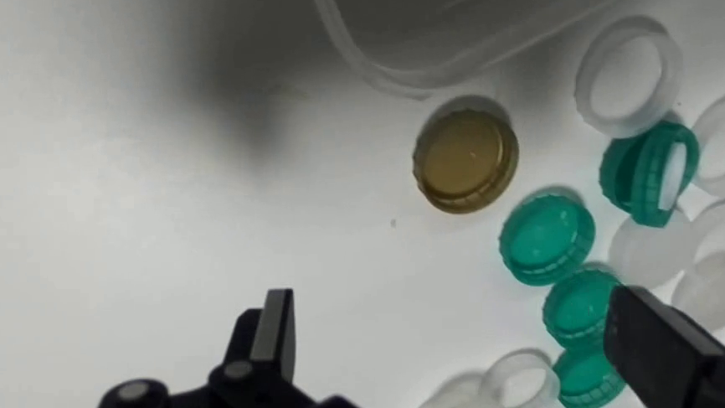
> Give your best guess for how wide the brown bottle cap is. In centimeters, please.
Approx. 4.3 cm.
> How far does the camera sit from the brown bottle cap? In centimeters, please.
Approx. 22.3 cm.
